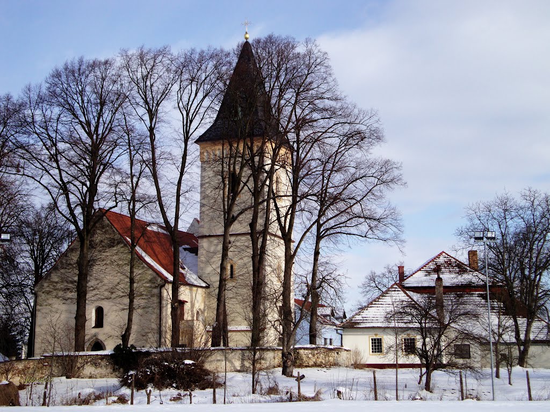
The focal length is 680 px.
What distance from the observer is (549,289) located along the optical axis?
36.8 m

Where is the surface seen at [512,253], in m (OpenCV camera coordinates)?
(12.91, 2.59, 36.81)

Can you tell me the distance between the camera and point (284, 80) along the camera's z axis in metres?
31.7

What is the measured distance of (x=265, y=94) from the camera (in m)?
32.0

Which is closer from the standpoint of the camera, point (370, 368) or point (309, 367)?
point (309, 367)

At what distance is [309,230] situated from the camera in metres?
32.5

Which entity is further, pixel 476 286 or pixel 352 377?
pixel 476 286

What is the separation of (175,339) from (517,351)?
2174cm

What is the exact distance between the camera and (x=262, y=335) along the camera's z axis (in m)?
34.7

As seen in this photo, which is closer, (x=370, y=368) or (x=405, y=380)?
(x=405, y=380)

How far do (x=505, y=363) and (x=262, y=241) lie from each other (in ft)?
53.7

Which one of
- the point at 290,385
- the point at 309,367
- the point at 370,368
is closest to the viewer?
the point at 290,385

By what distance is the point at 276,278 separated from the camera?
3875cm

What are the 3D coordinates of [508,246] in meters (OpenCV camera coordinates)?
(12.75, 2.21, 36.84)

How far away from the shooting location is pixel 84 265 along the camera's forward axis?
32375 mm

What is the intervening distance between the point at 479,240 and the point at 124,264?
19.2 meters

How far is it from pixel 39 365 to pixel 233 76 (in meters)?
15.7

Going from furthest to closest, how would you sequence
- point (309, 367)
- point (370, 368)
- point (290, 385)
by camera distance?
point (370, 368)
point (309, 367)
point (290, 385)

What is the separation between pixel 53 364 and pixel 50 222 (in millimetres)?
19634

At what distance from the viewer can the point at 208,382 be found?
24.1m

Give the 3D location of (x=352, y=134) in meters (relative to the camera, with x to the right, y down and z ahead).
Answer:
(3.68, -3.40, 32.09)

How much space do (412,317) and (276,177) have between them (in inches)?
559

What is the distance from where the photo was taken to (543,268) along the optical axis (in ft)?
117
